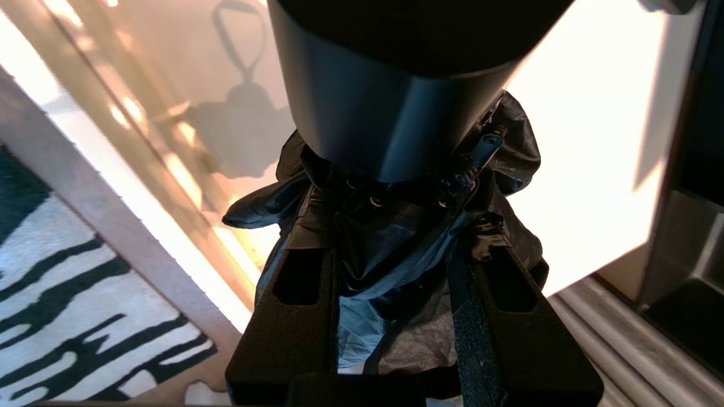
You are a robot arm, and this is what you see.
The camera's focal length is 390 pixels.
The range from the camera to the spot at pixel <29, 232> is 63.1 cm.
The camera is separated from the spot at pixel <132, 295> by 75.8 cm.
From the lens, the spot at pixel <32, 263> is about 65.6 cm away.
Seen from the camera, the spot at pixel <645, 217> lies at a depth of 50.2 cm.
From the camera's viewpoint, the farther of the spot at pixel <69, 274> and the spot at pixel <160, 225> is the spot at pixel <69, 274>.
